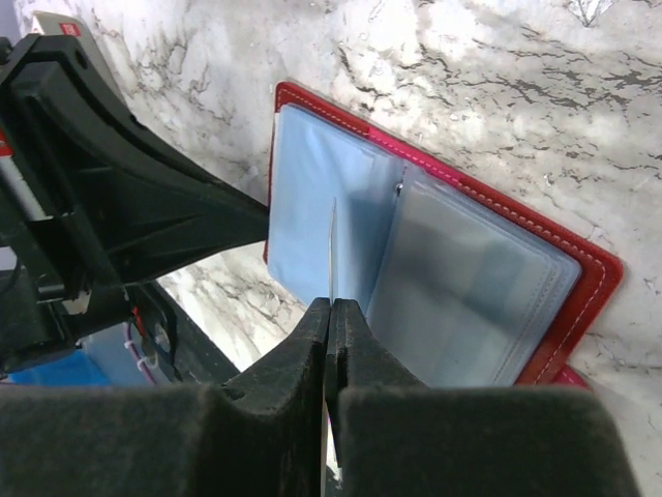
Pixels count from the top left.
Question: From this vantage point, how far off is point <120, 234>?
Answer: roughly 20.5 centimeters

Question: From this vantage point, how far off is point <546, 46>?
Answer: roughly 12.1 centimeters

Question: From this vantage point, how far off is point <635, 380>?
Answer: roughly 12.9 centimeters

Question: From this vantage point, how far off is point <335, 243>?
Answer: roughly 20.0 centimeters

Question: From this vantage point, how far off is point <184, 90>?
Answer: roughly 28.3 centimeters

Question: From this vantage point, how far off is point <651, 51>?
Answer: roughly 10.4 centimeters

